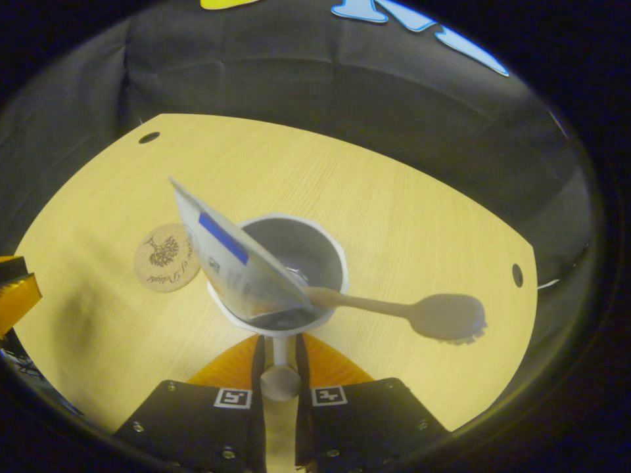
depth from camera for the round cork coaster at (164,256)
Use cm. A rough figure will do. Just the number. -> 19
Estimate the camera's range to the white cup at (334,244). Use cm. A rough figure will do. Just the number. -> 13
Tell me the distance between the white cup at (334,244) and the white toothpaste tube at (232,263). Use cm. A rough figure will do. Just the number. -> 7
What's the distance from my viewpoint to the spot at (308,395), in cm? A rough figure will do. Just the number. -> 6
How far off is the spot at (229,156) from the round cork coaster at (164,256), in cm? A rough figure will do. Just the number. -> 22
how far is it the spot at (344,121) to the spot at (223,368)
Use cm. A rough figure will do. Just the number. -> 47
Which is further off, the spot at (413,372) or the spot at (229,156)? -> spot at (229,156)
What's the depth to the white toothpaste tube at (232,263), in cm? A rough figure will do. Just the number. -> 7
